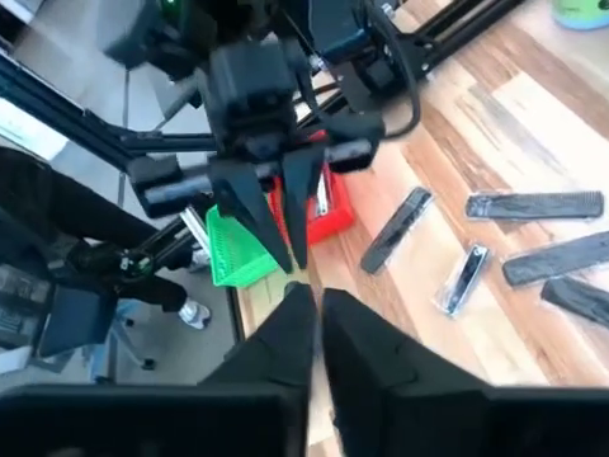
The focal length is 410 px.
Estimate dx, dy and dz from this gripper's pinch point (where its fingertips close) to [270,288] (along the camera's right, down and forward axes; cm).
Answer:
(-5.4, 7.0, 50.2)

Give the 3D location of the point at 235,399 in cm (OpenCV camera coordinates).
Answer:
(-0.6, 1.5, 3.5)

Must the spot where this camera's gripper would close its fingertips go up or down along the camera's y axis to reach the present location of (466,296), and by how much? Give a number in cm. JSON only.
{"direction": "down", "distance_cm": 5.3}

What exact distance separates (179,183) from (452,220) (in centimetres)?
34.0

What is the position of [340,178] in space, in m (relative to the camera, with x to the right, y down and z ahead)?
(0.052, -0.073, 0.606)

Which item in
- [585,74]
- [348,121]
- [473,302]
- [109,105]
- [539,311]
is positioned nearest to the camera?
[348,121]

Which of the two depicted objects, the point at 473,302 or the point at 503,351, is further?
the point at 473,302

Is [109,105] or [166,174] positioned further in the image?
[109,105]

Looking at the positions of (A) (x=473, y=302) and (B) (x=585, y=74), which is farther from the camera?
(B) (x=585, y=74)

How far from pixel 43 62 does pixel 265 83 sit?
6126 mm

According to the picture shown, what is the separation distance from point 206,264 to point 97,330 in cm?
57.9

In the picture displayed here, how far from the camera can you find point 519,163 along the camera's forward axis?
19.04 inches

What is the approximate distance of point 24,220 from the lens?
2.304ft

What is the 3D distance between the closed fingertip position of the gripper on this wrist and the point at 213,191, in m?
0.183

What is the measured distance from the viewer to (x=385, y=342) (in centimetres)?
7.3

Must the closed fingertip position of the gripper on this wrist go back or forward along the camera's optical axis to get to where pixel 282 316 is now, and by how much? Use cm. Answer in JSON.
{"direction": "back", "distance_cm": 2.6}

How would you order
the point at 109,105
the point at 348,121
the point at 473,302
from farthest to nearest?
the point at 109,105 > the point at 473,302 > the point at 348,121

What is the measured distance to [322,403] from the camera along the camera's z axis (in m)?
0.488

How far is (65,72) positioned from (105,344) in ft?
12.949

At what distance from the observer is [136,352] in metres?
1.974

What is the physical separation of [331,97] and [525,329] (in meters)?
0.468

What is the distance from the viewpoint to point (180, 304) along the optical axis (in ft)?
6.105

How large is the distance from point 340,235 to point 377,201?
69mm

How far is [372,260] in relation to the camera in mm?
534

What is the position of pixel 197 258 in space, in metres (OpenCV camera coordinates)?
(-0.526, 0.146, 1.987)

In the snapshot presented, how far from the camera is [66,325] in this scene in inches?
68.72

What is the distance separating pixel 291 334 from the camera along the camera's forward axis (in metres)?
0.075
